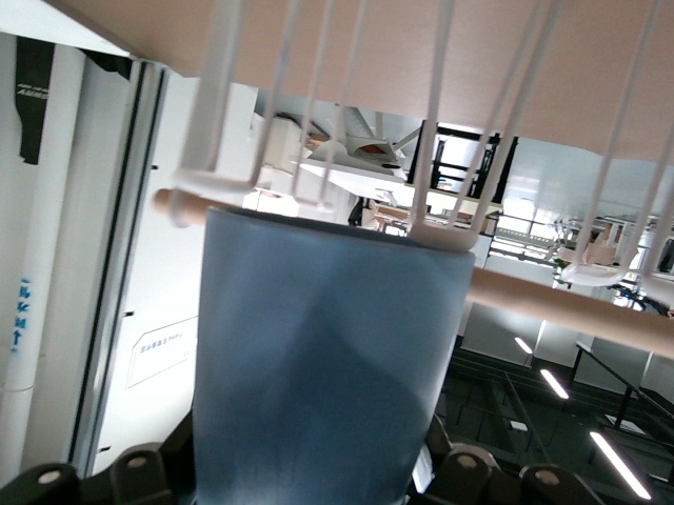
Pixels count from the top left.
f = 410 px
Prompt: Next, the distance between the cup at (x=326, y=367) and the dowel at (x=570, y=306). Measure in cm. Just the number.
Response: 10.3

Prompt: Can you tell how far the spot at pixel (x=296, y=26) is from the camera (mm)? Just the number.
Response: 337

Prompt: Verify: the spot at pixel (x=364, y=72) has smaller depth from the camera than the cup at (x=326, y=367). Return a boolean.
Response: False

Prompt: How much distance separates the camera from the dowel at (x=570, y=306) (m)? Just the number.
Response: 0.146

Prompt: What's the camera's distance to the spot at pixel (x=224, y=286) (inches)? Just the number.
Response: 3.6

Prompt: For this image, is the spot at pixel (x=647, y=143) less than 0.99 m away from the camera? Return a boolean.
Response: True

